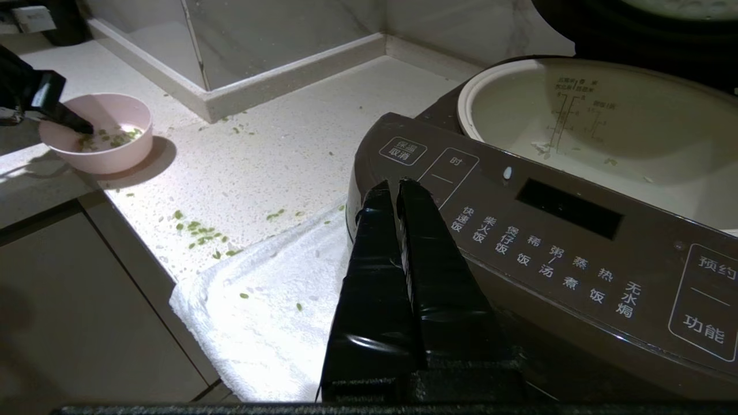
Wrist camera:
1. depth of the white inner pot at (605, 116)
38 centimeters
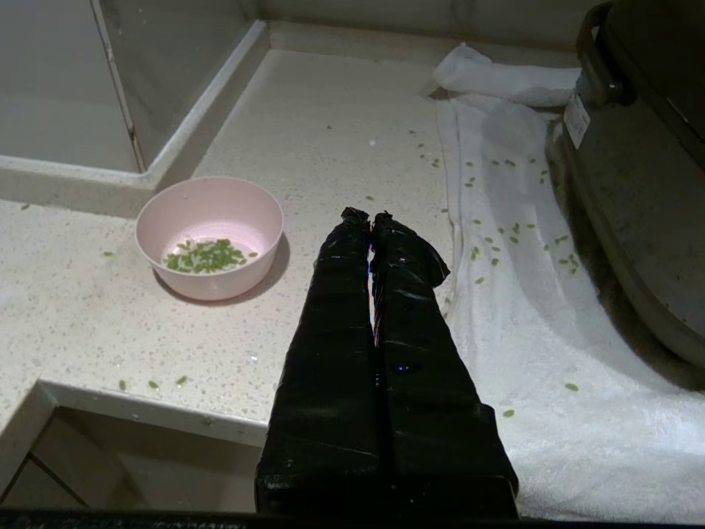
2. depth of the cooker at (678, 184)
32 centimeters
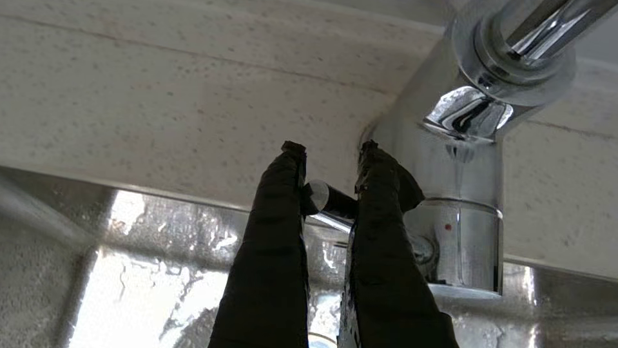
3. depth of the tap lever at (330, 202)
13 centimeters
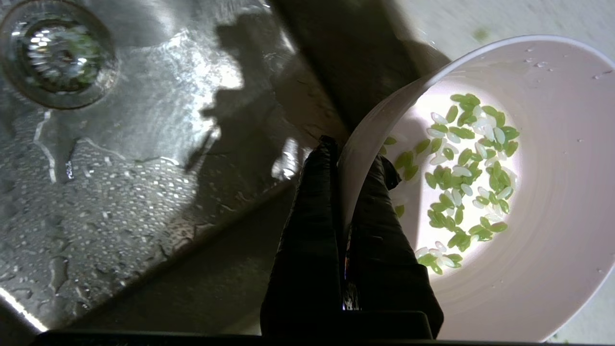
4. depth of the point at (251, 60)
38 centimeters
